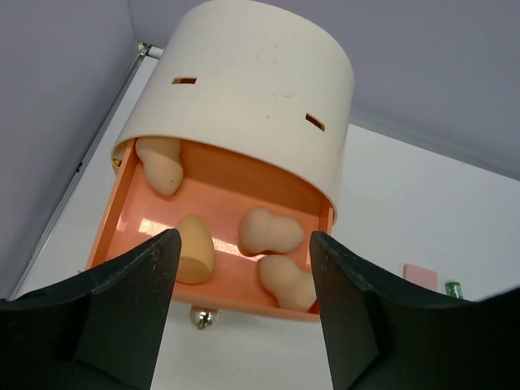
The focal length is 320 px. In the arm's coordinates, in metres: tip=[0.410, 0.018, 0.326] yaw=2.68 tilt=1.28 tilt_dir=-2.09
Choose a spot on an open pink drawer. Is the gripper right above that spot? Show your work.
Open pink drawer: at (218, 195)
Where the gripper would land: (222, 278)
Error right in the picture ≈ -0.006 m
Error up in the picture ≈ 0.075 m
Picture right, in the arm's axes = (cos(yaw), sin(yaw)) = (cos(2.68), sin(2.68)) = (-0.895, 0.445)
Picture up, in the arm's axes = (-sin(yaw), cos(yaw)) = (-0.445, -0.895)
Move = error right · picture right + error up · picture up = -0.006 · (-0.895, 0.445) + 0.075 · (-0.445, -0.895) = (-0.028, -0.070) m
Target = tip + move = (0.410, 0.018) + (-0.028, -0.070) = (0.382, -0.052) m
Distance to move = √((-0.028)² + (-0.070)²) = 0.075 m
Lined up (within 0.02 m)? 0.075 ≥ 0.02, so no
